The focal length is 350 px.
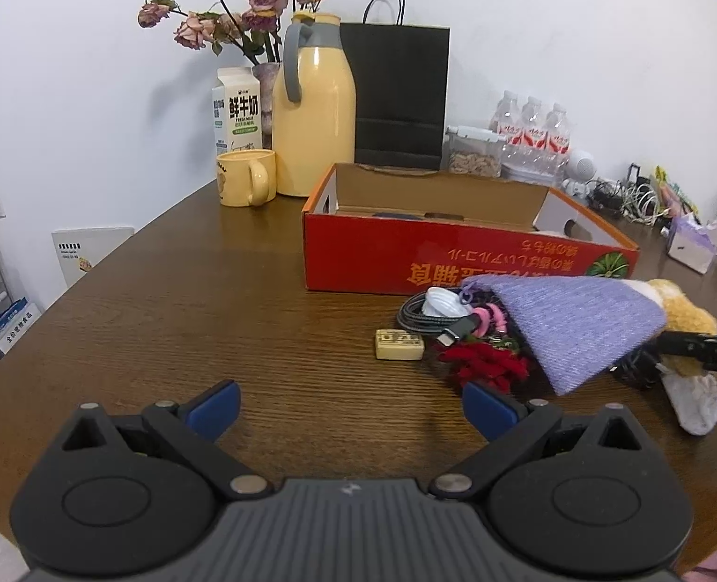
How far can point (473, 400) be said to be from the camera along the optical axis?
12.8 cm

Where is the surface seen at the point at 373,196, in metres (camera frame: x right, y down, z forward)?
(0.021, -0.134, 0.482)

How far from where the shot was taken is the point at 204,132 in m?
0.729

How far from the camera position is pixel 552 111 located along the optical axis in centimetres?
64.9

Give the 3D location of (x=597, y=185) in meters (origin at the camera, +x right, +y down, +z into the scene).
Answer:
(0.593, -0.262, 0.691)

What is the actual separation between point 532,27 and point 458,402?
2.730ft

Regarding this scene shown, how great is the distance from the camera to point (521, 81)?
2.071 ft

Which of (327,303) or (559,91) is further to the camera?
(559,91)

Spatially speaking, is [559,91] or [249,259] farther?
[559,91]

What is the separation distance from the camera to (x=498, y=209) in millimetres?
482

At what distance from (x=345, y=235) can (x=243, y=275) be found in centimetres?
11.9

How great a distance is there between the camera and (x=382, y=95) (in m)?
0.591

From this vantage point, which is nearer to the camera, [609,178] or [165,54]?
[165,54]

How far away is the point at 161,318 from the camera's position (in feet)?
0.862

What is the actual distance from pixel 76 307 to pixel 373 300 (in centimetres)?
29.7

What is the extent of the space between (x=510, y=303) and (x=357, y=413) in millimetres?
116

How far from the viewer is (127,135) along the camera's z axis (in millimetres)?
725

